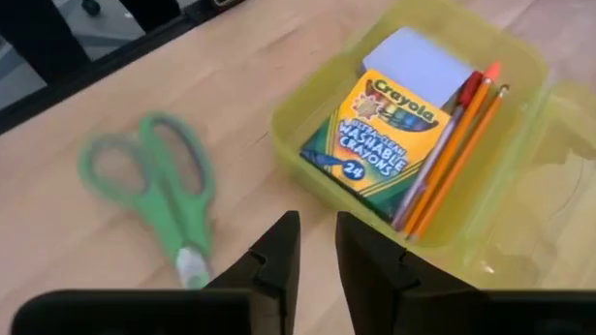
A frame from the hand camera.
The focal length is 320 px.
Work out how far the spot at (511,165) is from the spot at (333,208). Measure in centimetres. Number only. 17.0
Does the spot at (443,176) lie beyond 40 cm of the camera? No.
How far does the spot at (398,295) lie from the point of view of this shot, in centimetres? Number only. 6.1
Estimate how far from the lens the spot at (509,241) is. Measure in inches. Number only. 9.6
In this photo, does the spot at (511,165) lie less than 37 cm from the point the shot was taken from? Yes.
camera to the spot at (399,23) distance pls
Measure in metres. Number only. 0.309
